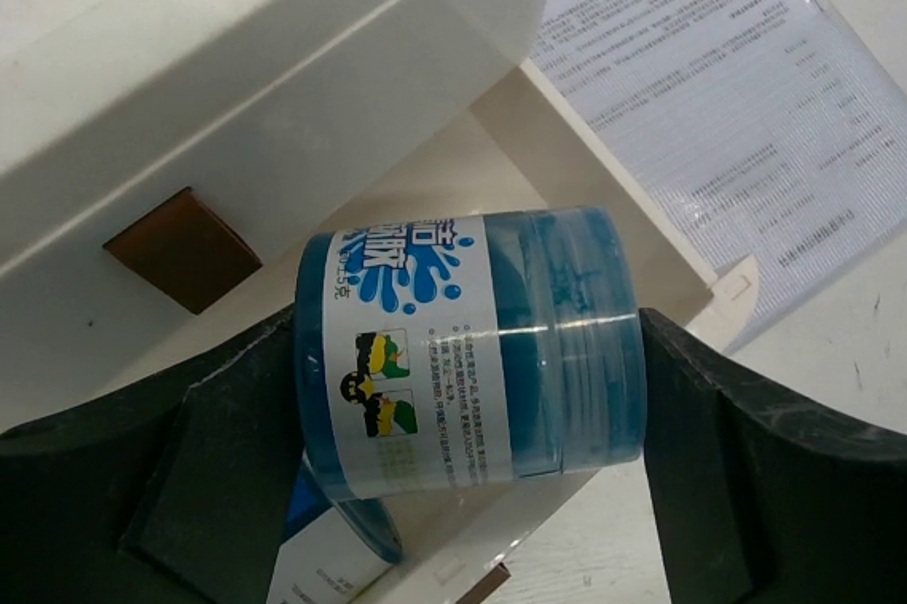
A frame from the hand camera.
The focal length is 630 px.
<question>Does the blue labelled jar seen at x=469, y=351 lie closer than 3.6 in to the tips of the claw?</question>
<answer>Yes</answer>
